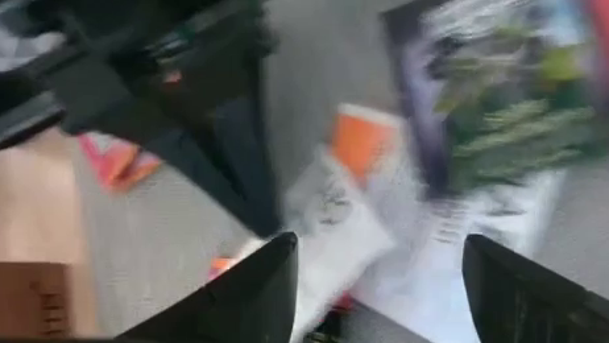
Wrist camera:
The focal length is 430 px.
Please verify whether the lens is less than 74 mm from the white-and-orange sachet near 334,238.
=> No.
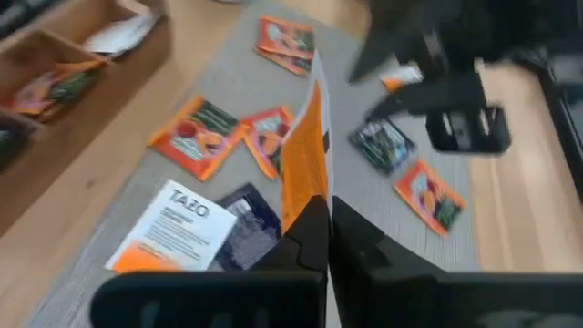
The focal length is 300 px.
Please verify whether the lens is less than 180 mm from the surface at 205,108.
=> No.
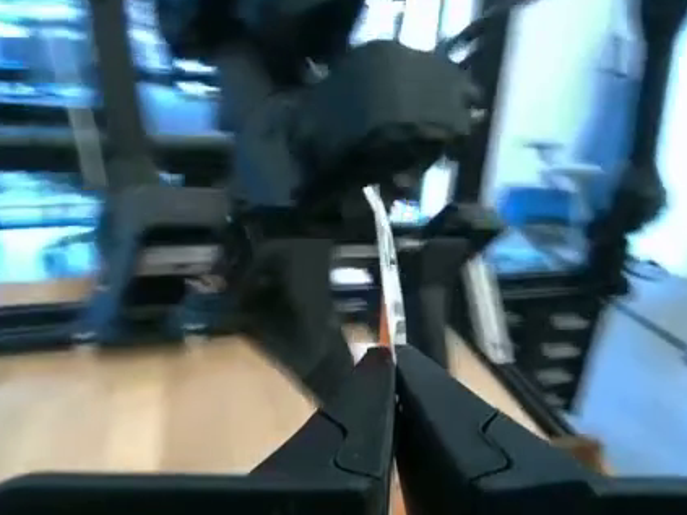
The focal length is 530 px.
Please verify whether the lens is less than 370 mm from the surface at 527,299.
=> No.
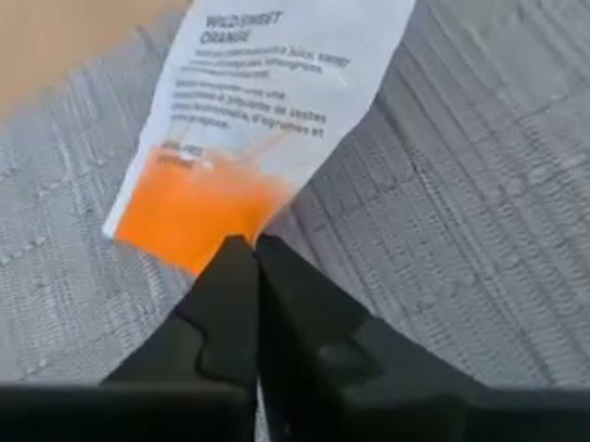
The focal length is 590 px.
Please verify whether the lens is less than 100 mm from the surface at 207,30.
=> No.
